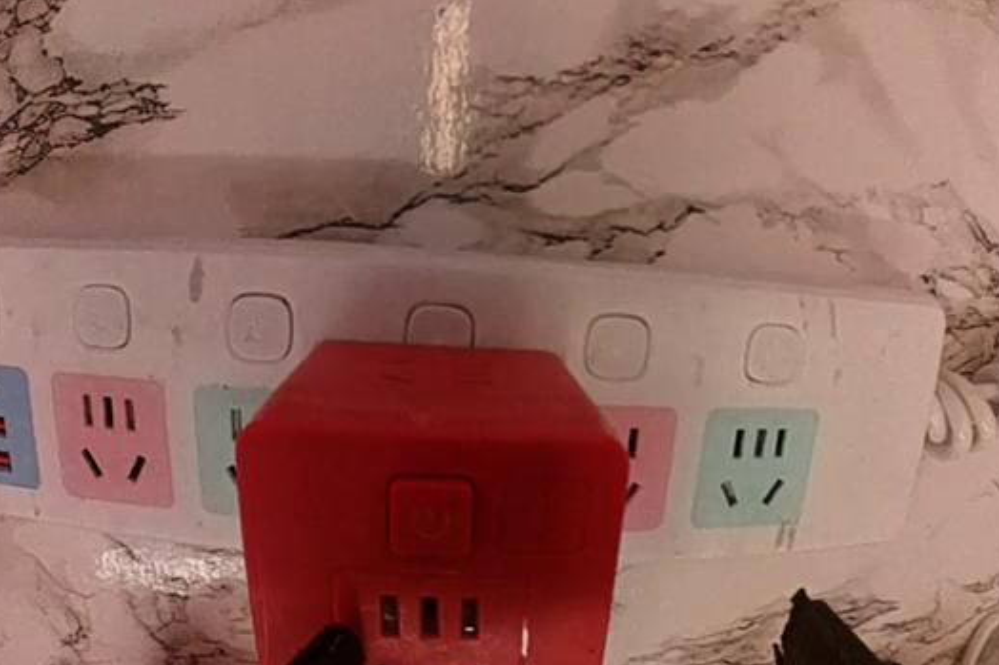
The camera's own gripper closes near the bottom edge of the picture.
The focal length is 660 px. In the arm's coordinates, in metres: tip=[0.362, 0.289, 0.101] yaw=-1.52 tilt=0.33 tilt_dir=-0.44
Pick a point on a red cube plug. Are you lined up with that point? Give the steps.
Red cube plug: at (435, 528)
Going straight down, the gripper lands at: (553, 638)
Gap right in the image ≈ -0.017 m
Gap up in the image ≈ 0.023 m
Image right, in the arm's axes = (cos(yaw), sin(yaw)) = (cos(-1.52), sin(-1.52)) = (0.051, -0.999)
Image up, in the arm's axes = (-sin(yaw), cos(yaw)) = (0.999, 0.051)
Move = gap right × image right + gap up × image up = -0.017 × (0.051, -0.999) + 0.023 × (0.999, 0.051) = (0.022, 0.018) m
New position = tip + move = (0.362, 0.289) + (0.022, 0.018) = (0.384, 0.307) m
Distance to move = √(0.022² + 0.018²) = 0.028 m
Lined up (within 0.02 m)? 0.028 ≥ 0.02, so no
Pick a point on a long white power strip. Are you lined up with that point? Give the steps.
Long white power strip: at (797, 389)
Going straight down, the gripper lands at: (553, 638)
Gap right in the image ≈ 0.075 m
Gap up in the image ≈ 0.022 m
Image right, in the arm's axes = (cos(yaw), sin(yaw)) = (cos(-1.52), sin(-1.52)) = (0.051, -0.999)
Image up, in the arm's axes = (-sin(yaw), cos(yaw)) = (0.999, 0.051)
Move = gap right × image right + gap up × image up = 0.075 × (0.051, -0.999) + 0.022 × (0.999, 0.051) = (0.026, -0.074) m
New position = tip + move = (0.362, 0.289) + (0.026, -0.074) = (0.388, 0.215) m
Distance to move = √(0.026² + (-0.074)²) = 0.078 m
Lined up (within 0.02 m)? 0.078 ≥ 0.02, so no
